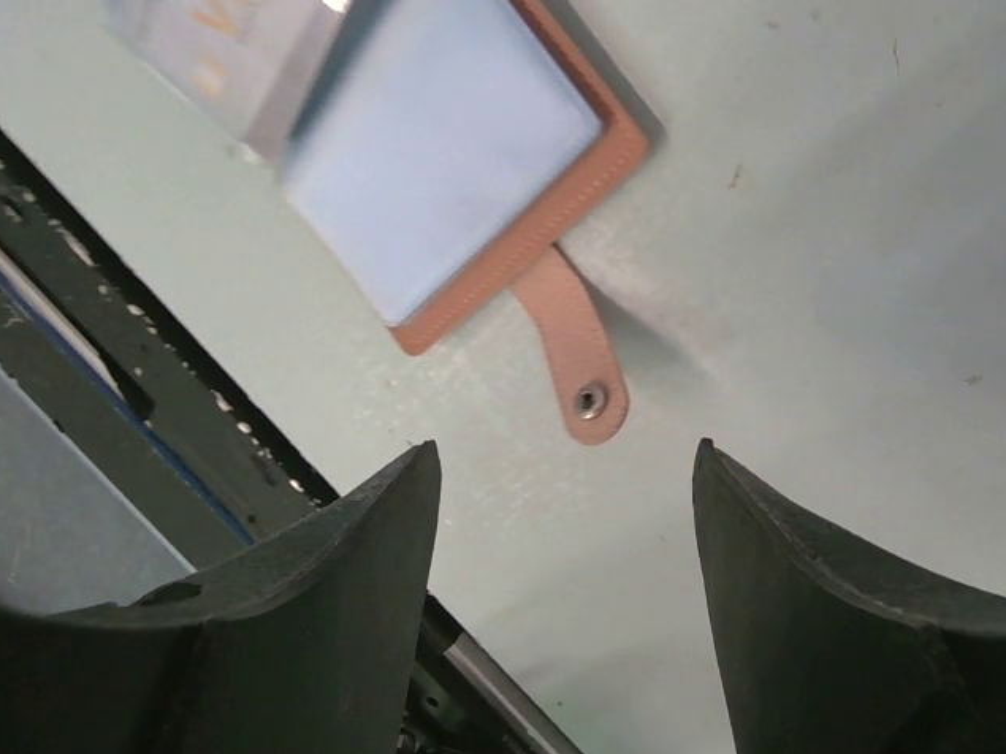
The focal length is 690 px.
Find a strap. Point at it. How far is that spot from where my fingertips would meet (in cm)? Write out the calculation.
Where the fingertips would meet: at (564, 458), depth ≈ 14.9 cm
Strap: at (548, 289), depth ≈ 20.0 cm
Forward = object depth − fingertip depth = 20.0 − 14.9 = 5.1 cm
Right of the fingertips ≈ -0.5 cm
Down from the fingertips ≈ -4.4 cm
Straight-line distance = √(forward² + right² + down²) = √(5.1² + (-0.5)² + (-4.4)²) = 6.8 cm
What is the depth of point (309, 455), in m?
0.286
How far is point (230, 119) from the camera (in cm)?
20.0
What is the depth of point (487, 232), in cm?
18.9
